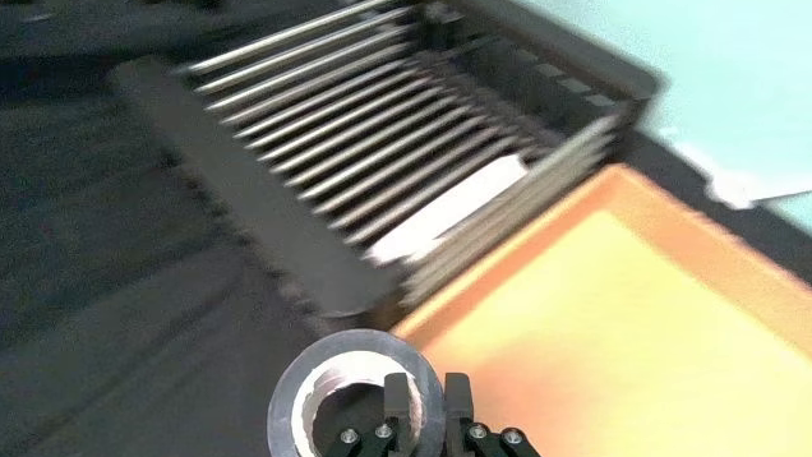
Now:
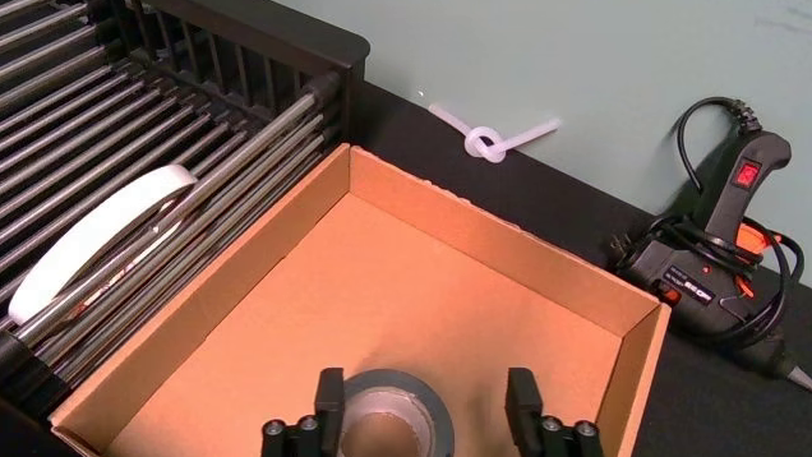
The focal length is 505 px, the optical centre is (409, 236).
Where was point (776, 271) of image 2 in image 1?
out of view
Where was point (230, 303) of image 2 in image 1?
[501, 279]
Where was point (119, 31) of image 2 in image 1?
[418, 34]
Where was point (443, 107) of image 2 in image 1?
[694, 149]
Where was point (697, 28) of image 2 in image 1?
out of view
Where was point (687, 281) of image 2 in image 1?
out of view
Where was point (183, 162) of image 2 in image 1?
[461, 153]
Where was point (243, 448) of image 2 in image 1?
[507, 401]
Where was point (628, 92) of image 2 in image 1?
out of view
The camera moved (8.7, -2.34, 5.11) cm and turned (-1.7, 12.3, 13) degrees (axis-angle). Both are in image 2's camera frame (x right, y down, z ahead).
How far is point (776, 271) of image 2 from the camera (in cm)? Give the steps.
Same point in image 1: out of view, so can't triangulate
Estimated depth: about 32.1 cm
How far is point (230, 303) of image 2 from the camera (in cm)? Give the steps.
Same point in image 1: (501, 279)
Lens distortion: small
Without the rotation = (501, 279) rotated by (1.7, -12.3, -13) degrees = (398, 254)
Shift in x = 398 - 230 = 168 px
Pixels from centre = 398 - 409 = -11 px
Depth = (focal length * move right - pixels from centre * move ahead) / shift = (505 * 8.7 - (-11) * 5.11) / 168 = (4393.5 - (-56.21)) / 168 = 4449.71 / 168 = 26.5 cm
